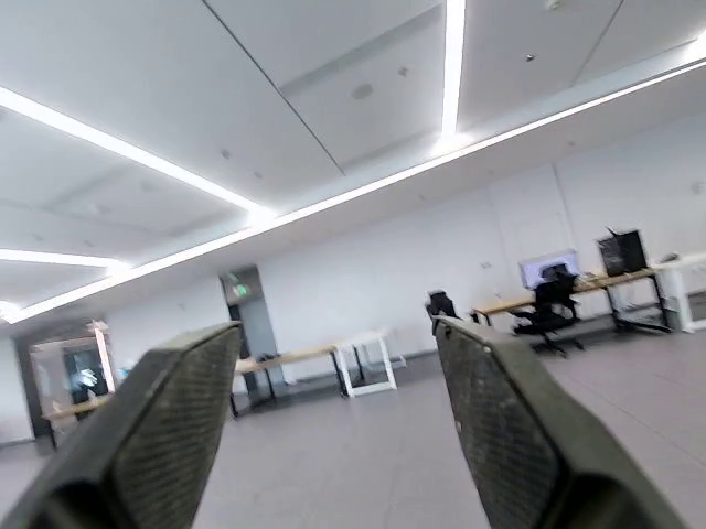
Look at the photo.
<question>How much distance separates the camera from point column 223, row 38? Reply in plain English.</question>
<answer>The distance between the lens and point column 223, row 38 is 1.638m.</answer>
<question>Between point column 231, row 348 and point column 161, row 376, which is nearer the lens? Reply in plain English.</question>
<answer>Between point column 161, row 376 and point column 231, row 348, the one that comes first in depth is point column 161, row 376.</answer>
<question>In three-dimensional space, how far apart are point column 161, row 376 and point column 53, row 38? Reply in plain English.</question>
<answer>Taking depth into account, point column 161, row 376 and point column 53, row 38 are 2.128m apart.</answer>
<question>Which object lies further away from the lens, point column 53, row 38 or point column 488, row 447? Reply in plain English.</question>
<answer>Between point column 53, row 38 and point column 488, row 447, the greater distance from the camera belongs to point column 53, row 38.</answer>
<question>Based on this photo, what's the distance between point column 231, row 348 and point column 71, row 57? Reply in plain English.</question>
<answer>Point column 231, row 348 and point column 71, row 57 sit about 2.184m from each other.</answer>
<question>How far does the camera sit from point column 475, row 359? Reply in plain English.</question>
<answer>From the lens, point column 475, row 359 is about 0.074m away.</answer>
